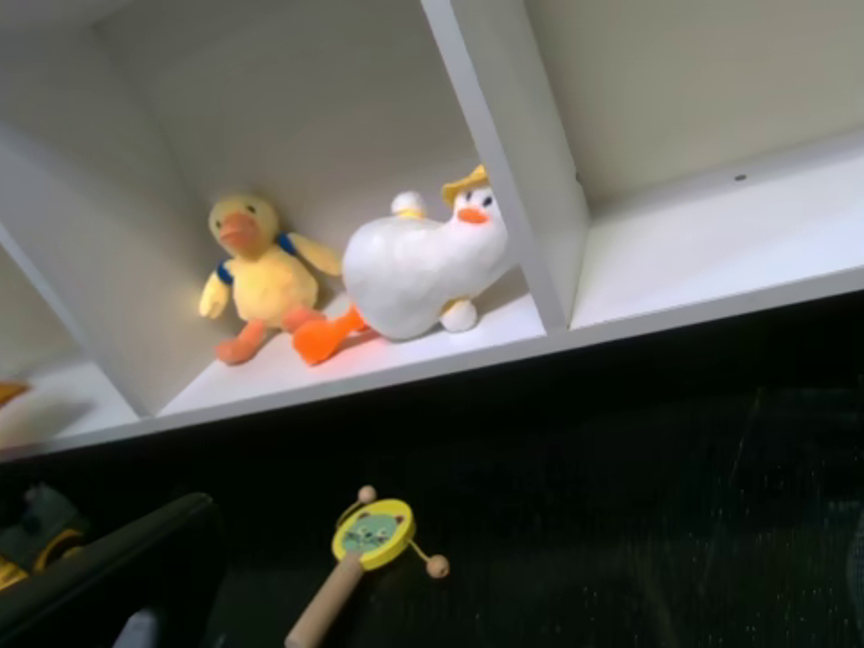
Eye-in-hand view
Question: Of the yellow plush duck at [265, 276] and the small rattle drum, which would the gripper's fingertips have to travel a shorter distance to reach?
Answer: The small rattle drum

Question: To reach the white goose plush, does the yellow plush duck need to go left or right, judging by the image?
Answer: Right

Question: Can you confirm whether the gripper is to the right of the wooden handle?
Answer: Yes

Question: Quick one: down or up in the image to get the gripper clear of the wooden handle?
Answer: Up

